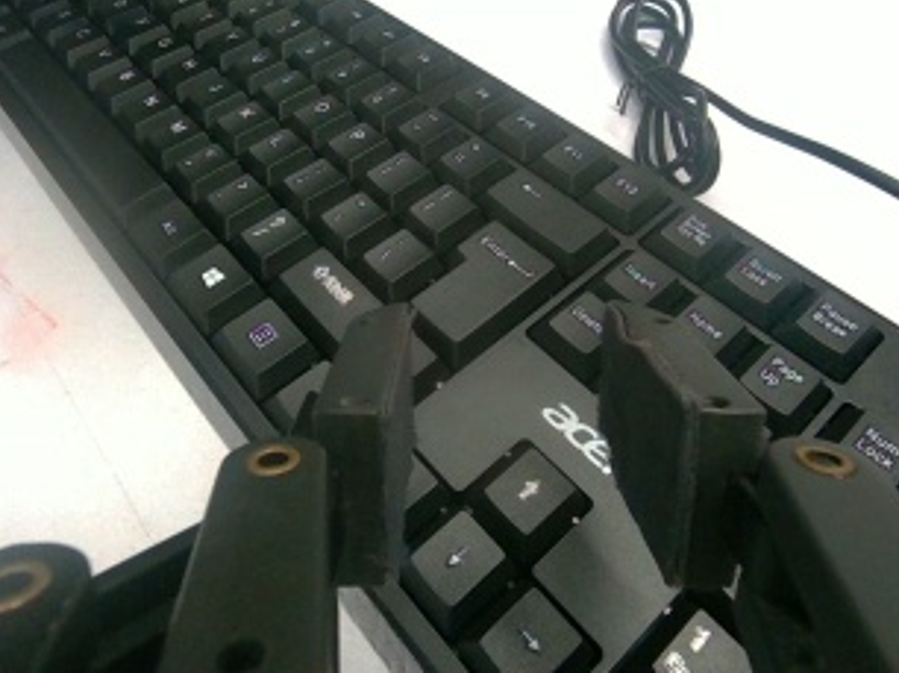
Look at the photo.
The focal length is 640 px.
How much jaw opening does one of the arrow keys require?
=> 1.7 cm
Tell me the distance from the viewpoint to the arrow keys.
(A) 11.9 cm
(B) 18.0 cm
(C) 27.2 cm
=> A
